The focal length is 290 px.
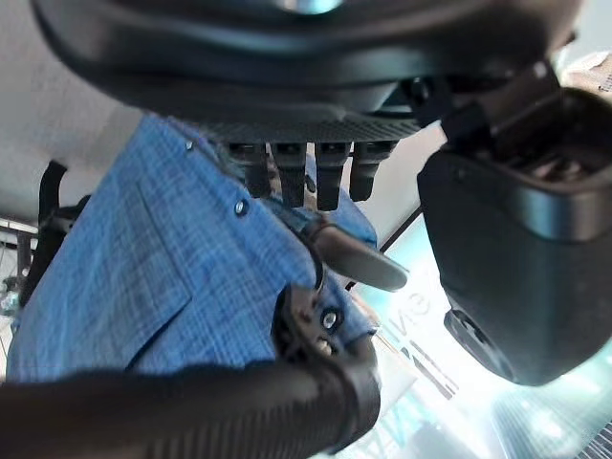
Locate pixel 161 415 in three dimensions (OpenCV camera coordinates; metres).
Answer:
(-0.040, 0.045, 0.073)

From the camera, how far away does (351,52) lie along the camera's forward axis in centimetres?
4.3

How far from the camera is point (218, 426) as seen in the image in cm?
8.1

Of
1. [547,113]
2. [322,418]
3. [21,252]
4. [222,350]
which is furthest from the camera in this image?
[21,252]

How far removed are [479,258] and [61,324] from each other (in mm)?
397

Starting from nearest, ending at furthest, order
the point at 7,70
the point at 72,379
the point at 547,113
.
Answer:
the point at 547,113 < the point at 72,379 < the point at 7,70

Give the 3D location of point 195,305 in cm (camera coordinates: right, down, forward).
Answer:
(-9.6, 5.3, 22.7)

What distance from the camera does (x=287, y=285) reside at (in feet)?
0.606

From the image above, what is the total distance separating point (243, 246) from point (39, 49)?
0.635 meters

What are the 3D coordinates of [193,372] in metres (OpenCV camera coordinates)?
(-0.039, 0.042, 0.089)

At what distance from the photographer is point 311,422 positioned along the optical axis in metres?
0.102

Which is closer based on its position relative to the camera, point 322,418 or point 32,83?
point 322,418

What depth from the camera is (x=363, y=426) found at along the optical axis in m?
0.120

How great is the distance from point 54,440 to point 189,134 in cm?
29.0

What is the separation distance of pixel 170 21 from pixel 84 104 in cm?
78.2

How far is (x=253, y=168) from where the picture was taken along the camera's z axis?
132mm

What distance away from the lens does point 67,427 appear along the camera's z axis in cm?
6.0

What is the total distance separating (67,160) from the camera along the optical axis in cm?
65.5

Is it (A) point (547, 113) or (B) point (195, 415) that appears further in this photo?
(B) point (195, 415)

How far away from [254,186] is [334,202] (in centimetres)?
4.5

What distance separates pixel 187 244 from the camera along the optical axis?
0.253 m

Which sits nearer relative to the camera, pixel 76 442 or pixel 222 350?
pixel 76 442

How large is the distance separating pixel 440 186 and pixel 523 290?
0.025m
